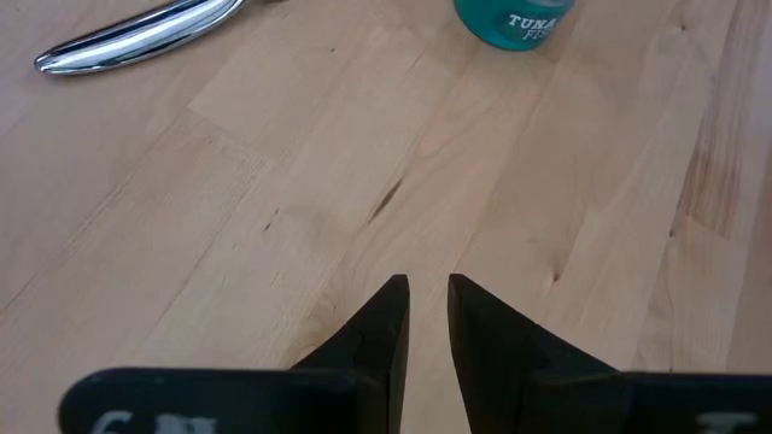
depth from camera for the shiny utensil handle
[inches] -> 6.7
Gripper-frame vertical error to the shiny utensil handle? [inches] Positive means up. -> 2.9
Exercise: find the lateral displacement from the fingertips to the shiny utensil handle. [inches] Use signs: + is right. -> -4.7
